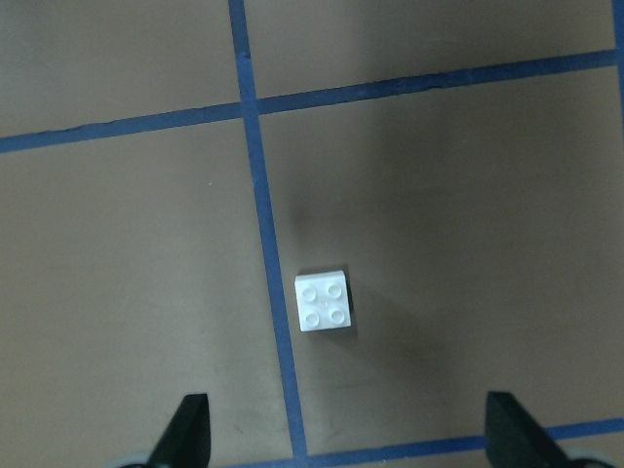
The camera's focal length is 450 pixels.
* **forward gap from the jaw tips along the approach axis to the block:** 5.1 in.
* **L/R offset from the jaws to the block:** Left by 0.3 in.
